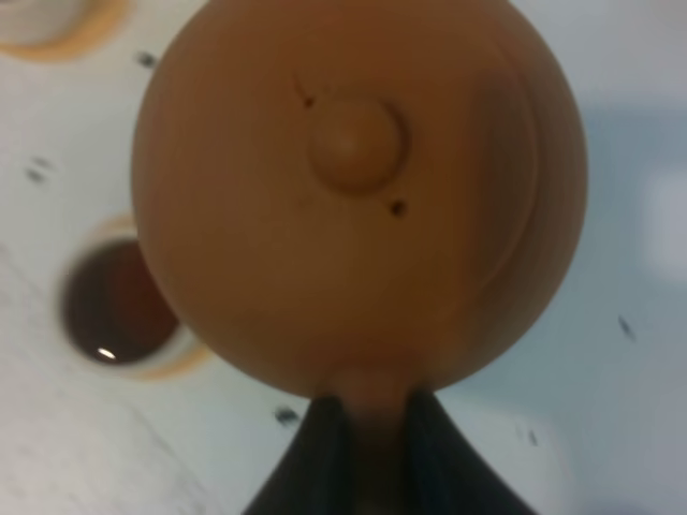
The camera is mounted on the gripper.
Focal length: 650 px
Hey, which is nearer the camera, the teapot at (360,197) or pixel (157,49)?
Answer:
the teapot at (360,197)
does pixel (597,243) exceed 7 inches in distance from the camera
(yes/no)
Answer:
yes
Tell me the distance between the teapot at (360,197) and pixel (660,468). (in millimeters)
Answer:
around 237 millimeters
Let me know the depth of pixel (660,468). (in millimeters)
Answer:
around 298 millimeters
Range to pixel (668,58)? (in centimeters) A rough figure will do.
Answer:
around 32 centimeters
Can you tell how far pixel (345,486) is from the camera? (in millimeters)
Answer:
around 99 millimeters
